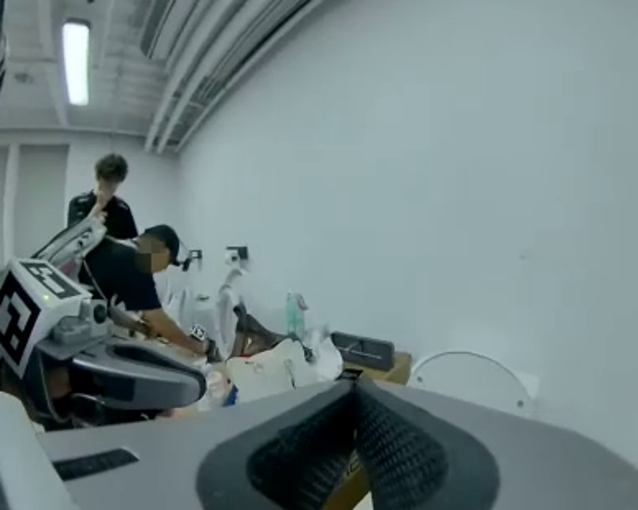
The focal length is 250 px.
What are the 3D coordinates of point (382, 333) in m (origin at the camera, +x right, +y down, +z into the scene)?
(0.260, 0.329, 0.980)

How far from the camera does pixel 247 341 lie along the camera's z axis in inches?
35.53

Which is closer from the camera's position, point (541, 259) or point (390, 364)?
point (541, 259)

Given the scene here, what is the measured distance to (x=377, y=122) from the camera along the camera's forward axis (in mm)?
938

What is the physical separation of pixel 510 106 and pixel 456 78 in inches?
8.94

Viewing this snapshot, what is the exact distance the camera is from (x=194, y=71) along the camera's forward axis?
178.9 centimetres

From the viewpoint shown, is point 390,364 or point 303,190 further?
point 303,190

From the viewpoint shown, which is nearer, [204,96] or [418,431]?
[418,431]

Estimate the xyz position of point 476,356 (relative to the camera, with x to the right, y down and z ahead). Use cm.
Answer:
(38.3, 25.4, 50.9)

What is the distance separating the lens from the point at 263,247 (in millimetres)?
1651

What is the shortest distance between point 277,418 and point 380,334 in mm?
992

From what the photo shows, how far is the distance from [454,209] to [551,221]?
304mm

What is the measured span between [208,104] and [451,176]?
103.32 inches

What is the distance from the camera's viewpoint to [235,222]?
1.961m

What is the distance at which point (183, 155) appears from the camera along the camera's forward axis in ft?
10.583

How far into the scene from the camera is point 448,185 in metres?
0.742

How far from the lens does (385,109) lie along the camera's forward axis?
2.964 feet

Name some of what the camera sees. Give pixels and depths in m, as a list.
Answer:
- lid (474, 375): 0.505 m
